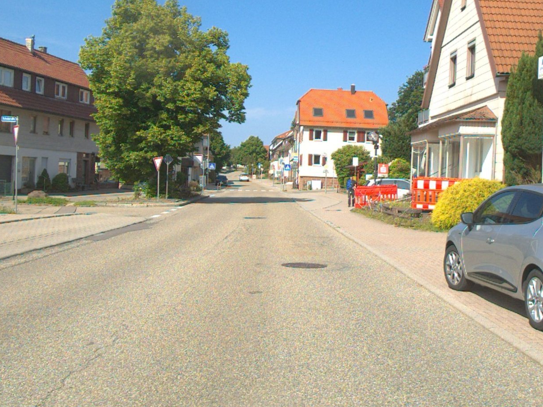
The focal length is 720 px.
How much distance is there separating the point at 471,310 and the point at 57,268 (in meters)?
7.01

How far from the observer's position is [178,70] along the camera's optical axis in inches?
1561

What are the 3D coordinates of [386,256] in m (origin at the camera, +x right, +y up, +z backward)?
(2.23, -0.98, -13.88)

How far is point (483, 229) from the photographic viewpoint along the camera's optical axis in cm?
903

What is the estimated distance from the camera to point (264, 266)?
41.0 ft

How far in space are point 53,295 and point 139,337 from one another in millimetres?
2837

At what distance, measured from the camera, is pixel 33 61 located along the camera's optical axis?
55564 mm

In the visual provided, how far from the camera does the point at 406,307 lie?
8586mm

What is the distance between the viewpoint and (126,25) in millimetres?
41118

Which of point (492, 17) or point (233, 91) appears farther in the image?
point (233, 91)

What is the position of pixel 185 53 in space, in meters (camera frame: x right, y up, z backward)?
(-5.37, 8.88, -44.47)

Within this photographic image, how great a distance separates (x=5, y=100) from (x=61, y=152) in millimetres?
9092

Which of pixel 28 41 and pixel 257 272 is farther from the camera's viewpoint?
pixel 28 41

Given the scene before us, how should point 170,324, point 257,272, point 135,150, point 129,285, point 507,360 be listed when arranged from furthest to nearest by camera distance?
point 135,150, point 257,272, point 129,285, point 170,324, point 507,360

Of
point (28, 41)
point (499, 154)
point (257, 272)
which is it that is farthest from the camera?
point (28, 41)

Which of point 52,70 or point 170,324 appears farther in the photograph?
point 52,70

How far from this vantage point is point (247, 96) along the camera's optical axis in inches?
1690

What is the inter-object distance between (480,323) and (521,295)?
2.92 ft

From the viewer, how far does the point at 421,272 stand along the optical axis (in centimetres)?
1171

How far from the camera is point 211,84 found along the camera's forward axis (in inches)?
1724

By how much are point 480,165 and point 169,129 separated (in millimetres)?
20529

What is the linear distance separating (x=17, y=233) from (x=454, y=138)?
16176 millimetres

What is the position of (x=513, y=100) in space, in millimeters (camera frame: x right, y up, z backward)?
(6853, 2789, -20129)
